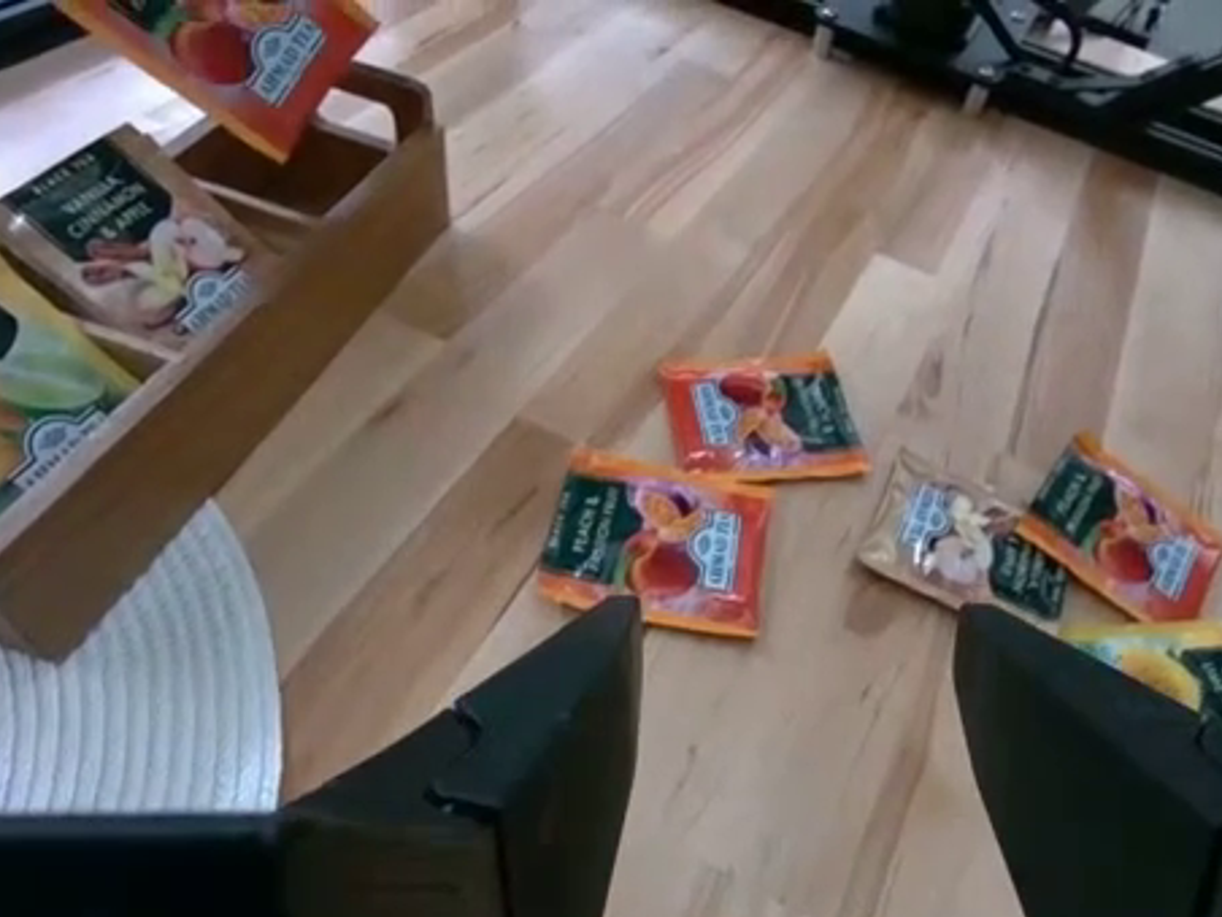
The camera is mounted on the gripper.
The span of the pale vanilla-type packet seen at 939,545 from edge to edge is 75 millimetres.
